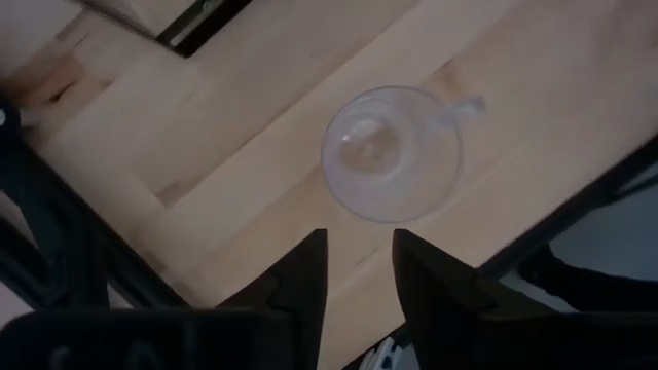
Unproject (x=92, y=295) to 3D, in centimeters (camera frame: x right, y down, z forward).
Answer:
(-15.6, 7.0, 21.4)

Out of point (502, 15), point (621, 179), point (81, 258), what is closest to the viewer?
point (81, 258)

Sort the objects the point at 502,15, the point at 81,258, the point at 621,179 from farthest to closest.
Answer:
the point at 621,179, the point at 502,15, the point at 81,258

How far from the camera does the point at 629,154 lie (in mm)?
274

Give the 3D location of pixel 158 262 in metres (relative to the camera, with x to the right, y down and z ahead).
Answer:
(-0.142, 0.061, 0.272)

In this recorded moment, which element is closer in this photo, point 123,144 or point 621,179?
point 123,144

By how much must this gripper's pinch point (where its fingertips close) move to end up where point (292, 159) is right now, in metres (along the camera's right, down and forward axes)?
(-0.041, -0.042, 0.152)

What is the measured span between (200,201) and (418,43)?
20.8cm

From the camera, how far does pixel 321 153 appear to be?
26.2 cm

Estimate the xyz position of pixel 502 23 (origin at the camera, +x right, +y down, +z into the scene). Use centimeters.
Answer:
(12.8, -12.4, 24.7)

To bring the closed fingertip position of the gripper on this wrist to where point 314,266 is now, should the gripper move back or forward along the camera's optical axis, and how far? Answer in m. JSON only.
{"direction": "back", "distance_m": 0.032}

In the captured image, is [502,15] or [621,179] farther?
[621,179]

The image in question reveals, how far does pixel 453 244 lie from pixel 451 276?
230 millimetres

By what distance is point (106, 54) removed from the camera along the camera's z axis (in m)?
0.234

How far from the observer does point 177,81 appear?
9.59 inches

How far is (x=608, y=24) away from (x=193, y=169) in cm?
33.6

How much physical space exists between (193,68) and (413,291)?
0.230 m

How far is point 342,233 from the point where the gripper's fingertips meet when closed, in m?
0.169

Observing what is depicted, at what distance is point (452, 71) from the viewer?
25.4cm

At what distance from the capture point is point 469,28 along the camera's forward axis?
0.247m

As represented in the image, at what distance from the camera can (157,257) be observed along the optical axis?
0.271 metres

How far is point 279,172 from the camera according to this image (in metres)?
0.263

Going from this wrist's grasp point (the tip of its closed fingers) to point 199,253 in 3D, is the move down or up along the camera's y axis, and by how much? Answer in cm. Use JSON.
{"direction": "down", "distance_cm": 3.4}

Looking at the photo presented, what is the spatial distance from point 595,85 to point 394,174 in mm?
174

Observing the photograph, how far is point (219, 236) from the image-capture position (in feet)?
0.891

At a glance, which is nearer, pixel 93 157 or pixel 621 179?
pixel 93 157

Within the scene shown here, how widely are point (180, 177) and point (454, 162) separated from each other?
219 mm
